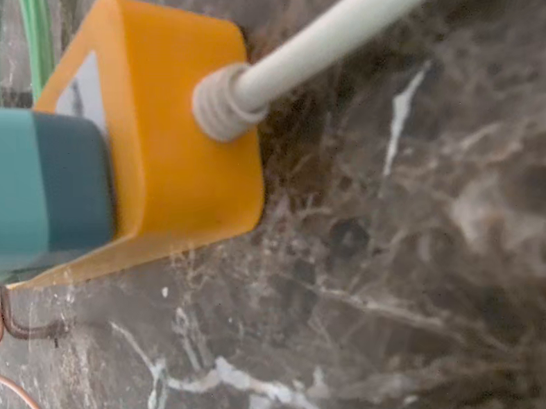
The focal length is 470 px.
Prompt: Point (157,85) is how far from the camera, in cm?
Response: 10.0

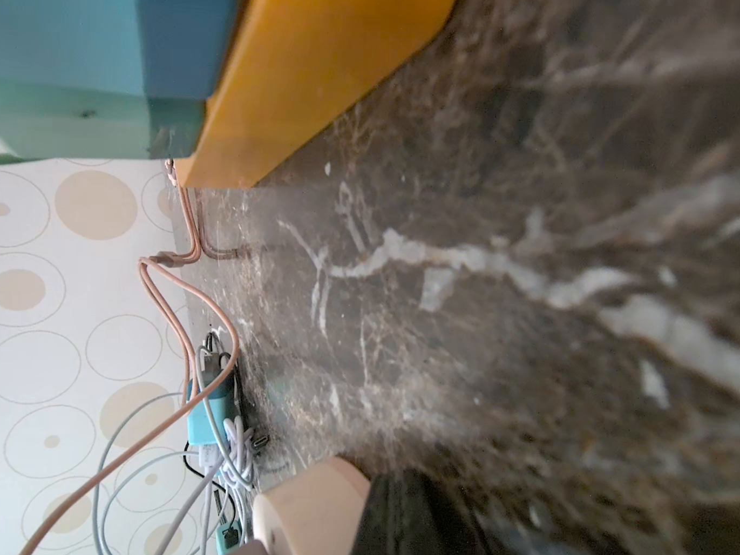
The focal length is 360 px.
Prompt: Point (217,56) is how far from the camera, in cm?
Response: 6.7

